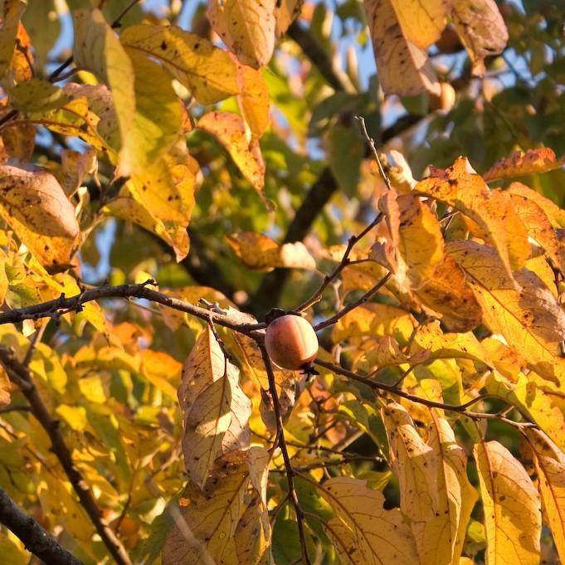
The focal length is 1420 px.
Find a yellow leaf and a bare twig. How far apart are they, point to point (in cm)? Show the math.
Yellow leaf: pixel (109, 72), depth ≈ 70.4 cm
Bare twig: pixel (426, 401), depth ≈ 92.1 cm
Difference across the image ≈ 25.6 cm
Depth difference = 92.1 − 70.4 = 21.7 cm
Total distance = √(difference across the image² + depth difference²) = √(25.6² + 21.7²) = 33.6 cm
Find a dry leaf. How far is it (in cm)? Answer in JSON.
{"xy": [211, 407], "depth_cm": 88.7}
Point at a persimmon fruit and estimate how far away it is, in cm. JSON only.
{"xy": [291, 342], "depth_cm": 84.2}
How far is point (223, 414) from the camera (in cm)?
88.7
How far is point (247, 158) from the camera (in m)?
1.023
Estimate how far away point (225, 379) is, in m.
0.893
